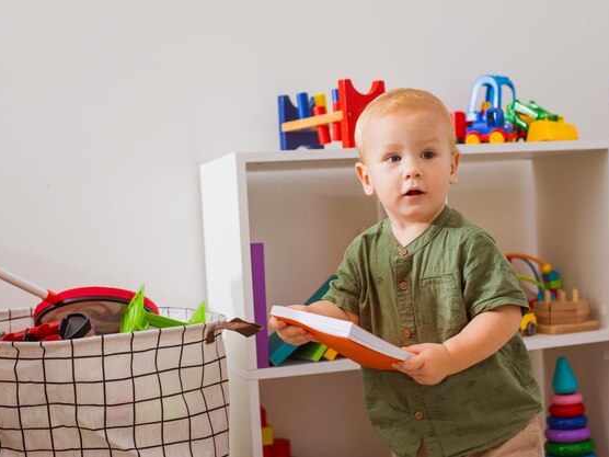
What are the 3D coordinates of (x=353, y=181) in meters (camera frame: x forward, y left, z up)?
(1.95, -0.11, 0.11)

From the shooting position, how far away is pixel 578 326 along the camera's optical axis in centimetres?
180

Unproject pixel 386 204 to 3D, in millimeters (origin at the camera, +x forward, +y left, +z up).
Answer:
(1193, -114, 34)

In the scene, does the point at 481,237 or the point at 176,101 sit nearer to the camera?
the point at 481,237

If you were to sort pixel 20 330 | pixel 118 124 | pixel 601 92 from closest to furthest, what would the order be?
pixel 20 330 → pixel 118 124 → pixel 601 92

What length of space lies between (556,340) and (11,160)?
45.7 inches

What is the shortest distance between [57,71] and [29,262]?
0.39 metres

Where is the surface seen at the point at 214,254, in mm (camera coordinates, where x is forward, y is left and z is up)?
(1748, 185, -54)

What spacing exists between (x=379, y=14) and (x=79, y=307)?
102cm

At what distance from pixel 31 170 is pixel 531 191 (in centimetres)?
116

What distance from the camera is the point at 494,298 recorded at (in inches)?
43.6

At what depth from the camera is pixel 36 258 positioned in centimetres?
172

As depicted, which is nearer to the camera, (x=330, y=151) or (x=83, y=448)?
(x=83, y=448)

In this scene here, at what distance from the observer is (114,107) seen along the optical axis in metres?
1.77

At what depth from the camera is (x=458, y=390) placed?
3.86 ft

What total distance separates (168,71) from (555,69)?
95 centimetres

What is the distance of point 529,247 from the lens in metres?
2.09

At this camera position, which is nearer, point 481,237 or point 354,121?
point 481,237

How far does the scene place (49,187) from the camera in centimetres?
173

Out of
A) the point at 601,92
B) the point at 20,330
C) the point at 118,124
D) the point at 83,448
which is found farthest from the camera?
the point at 601,92

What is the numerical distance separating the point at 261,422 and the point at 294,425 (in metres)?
0.24

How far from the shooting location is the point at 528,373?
48.5 inches

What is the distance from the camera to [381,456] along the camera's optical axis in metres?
1.96
